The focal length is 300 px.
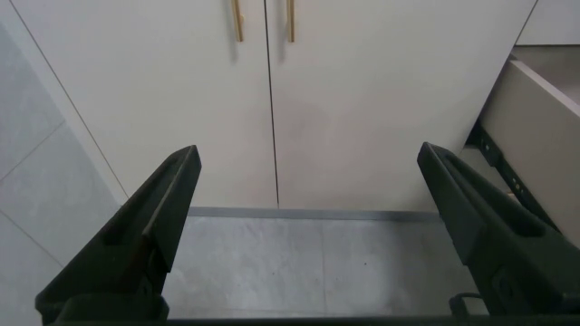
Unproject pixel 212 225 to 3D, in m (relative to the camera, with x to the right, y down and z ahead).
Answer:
(-0.219, 0.167, 0.854)

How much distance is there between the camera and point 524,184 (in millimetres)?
453

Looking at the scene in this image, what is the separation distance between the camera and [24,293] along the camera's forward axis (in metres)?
0.510

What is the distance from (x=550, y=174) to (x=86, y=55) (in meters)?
0.718

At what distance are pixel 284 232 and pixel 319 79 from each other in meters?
0.473

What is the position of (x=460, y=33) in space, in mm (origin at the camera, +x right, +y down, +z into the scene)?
(255, -199, 440)

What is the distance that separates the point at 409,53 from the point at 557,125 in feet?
0.723

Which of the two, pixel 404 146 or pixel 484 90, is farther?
pixel 404 146

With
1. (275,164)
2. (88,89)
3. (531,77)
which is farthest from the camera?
(275,164)

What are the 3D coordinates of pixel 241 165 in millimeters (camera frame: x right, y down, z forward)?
(-103, -3, 647)

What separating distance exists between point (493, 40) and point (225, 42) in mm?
406

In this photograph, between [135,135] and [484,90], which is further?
[135,135]

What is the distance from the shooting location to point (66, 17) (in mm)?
440

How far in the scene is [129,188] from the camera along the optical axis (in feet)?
2.329

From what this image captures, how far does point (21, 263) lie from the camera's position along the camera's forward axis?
1.645 ft

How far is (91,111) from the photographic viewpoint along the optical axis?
55.5 cm

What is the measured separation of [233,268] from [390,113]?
0.530 m

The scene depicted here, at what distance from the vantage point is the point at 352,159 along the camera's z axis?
629 millimetres

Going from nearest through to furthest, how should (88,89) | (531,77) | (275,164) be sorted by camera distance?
1. (531,77)
2. (88,89)
3. (275,164)

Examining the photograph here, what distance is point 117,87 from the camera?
519mm

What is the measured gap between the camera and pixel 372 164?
635 mm

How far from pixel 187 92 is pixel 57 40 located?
205 millimetres
